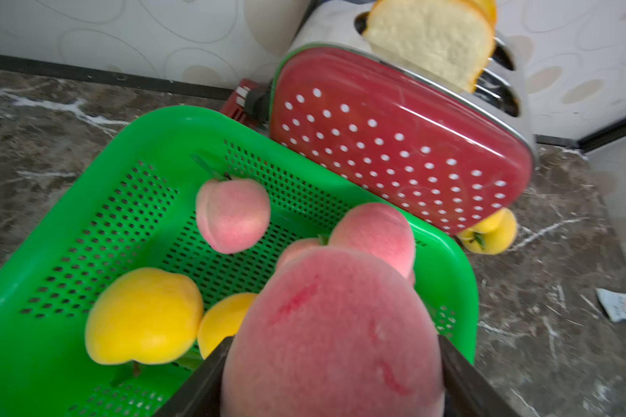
Tool tip moves 6.6 in along its heading. Still short of the green basket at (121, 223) afterwards?
=> No
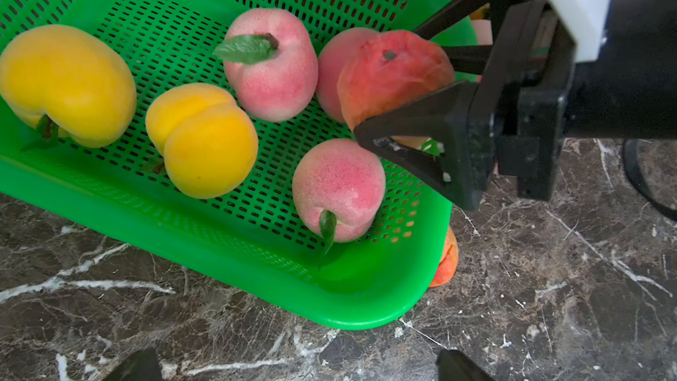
Tool tip moves 3.1 in along its heading. Still short of the leaf at (249, 50) afterwards?
=> Yes
